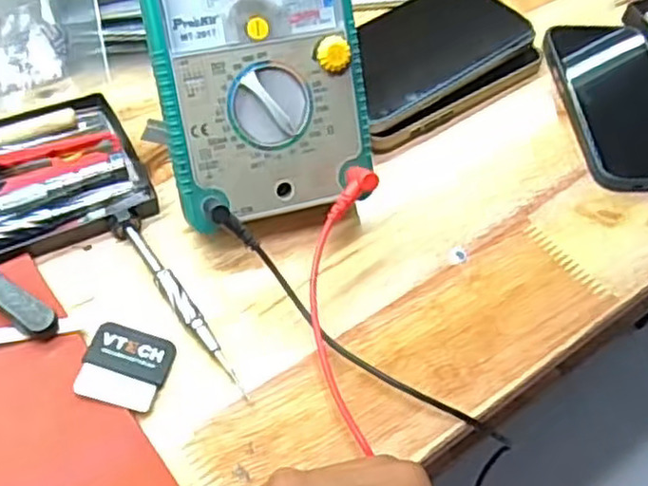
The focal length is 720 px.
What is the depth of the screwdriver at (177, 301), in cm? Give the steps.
Edge pixels: (112, 220), (247, 397)
Actual span across the view ≈ 11.5 cm
Span in the image = √((247 − 112)² + (397 − 220)²) = 223 px
Distance = focal length × actual span ÷ span in the image = 720 × 11.5 ÷ 223 = 37.1 cm
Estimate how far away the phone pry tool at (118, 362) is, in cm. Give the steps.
Edge pixels: (83, 355), (165, 382)
Actual span across the view ≈ 4.1 cm
Span in the image = √((165 − 83)² + (382 − 355)²) = 86 px
Distance = focal length × actual span ÷ span in the image = 720 × 4.1 ÷ 86 = 34.3 cm
